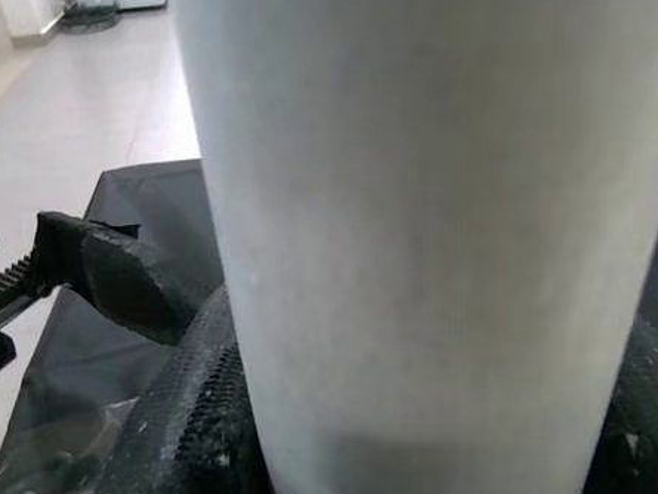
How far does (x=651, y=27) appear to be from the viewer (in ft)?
0.136

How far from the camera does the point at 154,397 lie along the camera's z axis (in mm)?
67

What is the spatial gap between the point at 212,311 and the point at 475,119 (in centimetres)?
4.4

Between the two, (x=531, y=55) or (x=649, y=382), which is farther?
(x=649, y=382)

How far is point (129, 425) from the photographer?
2.59 inches

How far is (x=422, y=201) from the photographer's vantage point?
0.048m

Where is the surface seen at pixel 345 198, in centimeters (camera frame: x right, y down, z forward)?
(0.1, -0.4, 4.9)

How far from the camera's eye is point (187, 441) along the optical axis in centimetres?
6.1

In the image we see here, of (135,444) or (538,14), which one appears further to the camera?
(135,444)

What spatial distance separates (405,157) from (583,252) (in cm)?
1.9

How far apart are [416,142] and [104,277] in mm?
147

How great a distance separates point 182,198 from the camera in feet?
1.293

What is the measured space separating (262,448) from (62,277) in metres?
0.149

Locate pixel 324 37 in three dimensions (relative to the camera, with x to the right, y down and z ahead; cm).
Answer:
(0.0, -1.5, 4.2)

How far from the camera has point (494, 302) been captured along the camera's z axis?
5.2 centimetres

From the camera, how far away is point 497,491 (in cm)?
5.6

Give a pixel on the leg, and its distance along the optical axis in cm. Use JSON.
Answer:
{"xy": [451, 151], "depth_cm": 4.5}
